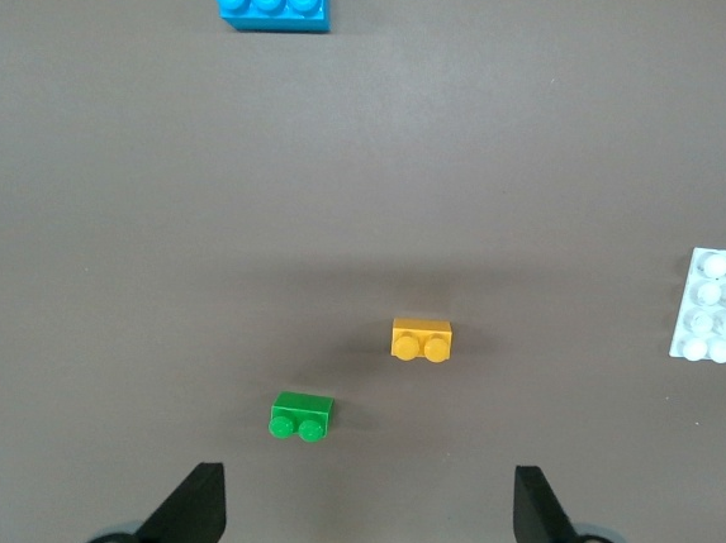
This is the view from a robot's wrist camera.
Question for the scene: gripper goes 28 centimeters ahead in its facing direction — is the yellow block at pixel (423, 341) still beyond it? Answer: yep
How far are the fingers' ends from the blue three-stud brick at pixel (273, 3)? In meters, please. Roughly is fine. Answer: 0.42 meters away.
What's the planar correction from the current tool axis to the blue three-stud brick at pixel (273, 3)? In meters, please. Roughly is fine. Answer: The alignment correction needed for the blue three-stud brick at pixel (273, 3) in the gripper frame is 0.10 meters left and 0.29 meters up.
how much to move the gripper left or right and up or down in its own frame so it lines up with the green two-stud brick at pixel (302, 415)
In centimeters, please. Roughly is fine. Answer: In the gripper's frame, pointing the fingers straight at the green two-stud brick at pixel (302, 415) calls for a shift of 10 centimeters left and 11 centimeters down.
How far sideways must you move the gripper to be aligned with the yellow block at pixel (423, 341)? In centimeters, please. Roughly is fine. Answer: Probably 3 centimeters right.
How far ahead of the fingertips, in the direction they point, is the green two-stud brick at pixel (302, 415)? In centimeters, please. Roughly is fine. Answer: 36 centimeters along the approach axis.
